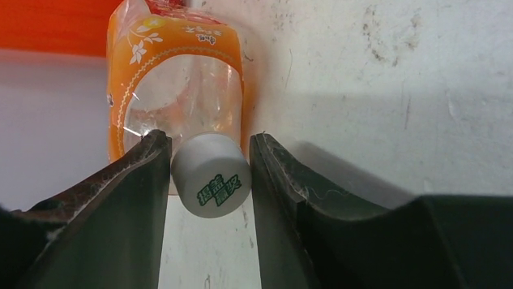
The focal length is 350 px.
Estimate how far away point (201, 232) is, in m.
0.252
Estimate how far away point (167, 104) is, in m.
0.169
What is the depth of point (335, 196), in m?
0.078
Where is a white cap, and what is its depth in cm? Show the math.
Pixel: (210, 167)
Endpoints: (195, 135), (227, 213)
Size in the image = sqrt((227 - 195)**2 + (213 - 135)**2) = 84 px
Physical size ~ 3.2 cm
Distance = focal length * physical size / size in the image = 350 * 3.2 / 84 = 13.3 cm
